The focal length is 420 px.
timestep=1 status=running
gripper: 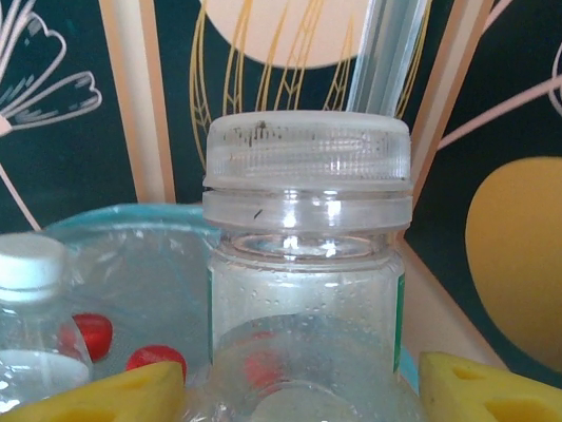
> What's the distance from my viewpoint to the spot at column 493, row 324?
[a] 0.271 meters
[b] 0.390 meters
b
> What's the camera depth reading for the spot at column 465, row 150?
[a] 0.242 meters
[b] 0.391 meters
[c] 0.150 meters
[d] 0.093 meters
b
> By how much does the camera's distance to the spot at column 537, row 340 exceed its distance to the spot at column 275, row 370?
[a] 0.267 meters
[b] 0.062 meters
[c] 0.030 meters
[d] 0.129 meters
a
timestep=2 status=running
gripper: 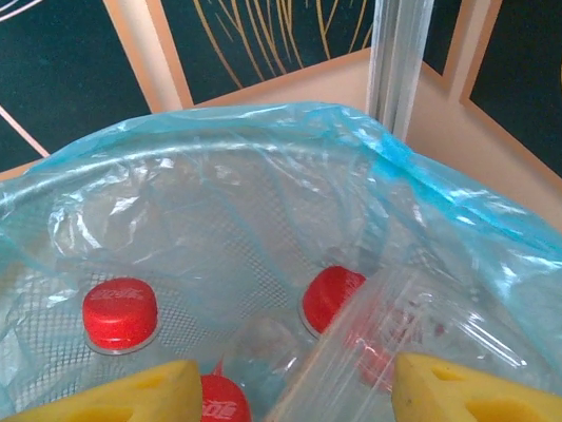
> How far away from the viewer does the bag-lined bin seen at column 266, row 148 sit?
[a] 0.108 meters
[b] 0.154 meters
b
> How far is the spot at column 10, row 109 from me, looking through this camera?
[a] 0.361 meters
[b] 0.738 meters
a
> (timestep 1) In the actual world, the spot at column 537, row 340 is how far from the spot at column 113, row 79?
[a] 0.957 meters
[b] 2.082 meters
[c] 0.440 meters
c
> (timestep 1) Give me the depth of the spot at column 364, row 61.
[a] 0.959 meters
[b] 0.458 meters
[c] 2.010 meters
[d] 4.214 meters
b
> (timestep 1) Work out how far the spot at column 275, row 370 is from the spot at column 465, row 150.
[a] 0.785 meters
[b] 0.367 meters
b
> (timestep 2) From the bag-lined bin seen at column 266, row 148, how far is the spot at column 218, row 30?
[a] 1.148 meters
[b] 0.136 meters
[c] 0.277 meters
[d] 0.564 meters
c
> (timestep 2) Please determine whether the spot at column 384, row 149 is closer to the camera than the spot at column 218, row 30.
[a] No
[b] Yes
b
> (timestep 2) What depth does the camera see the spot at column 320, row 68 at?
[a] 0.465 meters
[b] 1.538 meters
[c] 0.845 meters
a
